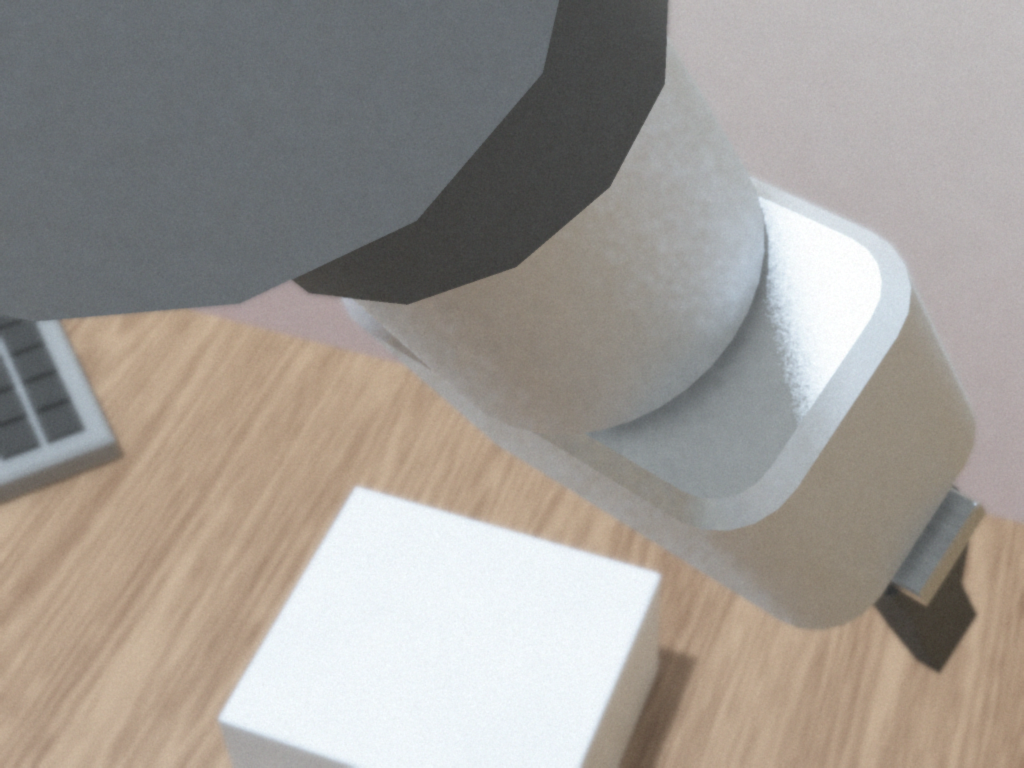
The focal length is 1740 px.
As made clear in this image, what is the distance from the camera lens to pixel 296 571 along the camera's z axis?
68.3cm

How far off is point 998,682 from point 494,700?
195mm

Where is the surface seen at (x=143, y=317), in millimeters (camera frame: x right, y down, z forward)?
(-167, -30, 787)

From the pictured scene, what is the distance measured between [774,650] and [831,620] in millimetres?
382

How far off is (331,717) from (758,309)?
0.357m

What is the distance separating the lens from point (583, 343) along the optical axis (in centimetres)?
22.0

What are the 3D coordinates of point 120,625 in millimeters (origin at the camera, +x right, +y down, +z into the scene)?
(-150, 93, 669)

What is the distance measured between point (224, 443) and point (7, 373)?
9.9 cm

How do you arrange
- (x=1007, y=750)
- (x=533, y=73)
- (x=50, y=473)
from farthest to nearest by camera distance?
(x=50, y=473) → (x=1007, y=750) → (x=533, y=73)

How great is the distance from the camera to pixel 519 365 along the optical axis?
0.223m

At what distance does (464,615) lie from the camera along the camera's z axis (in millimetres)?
593

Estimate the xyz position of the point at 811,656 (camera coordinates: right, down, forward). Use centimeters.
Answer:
(11.1, 10.1, 64.6)

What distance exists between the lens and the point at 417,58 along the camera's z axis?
13.3 centimetres

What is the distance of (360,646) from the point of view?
0.586m

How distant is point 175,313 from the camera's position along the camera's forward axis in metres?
0.788

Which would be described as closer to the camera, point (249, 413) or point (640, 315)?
point (640, 315)

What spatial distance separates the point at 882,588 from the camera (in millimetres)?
276

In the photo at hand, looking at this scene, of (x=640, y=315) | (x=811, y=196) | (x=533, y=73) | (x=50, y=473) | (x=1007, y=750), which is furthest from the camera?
(x=811, y=196)

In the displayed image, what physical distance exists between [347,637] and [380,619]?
13 mm

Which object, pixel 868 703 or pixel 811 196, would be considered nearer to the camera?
pixel 868 703

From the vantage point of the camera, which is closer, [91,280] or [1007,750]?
[91,280]

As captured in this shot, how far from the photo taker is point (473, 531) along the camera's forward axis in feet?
2.026
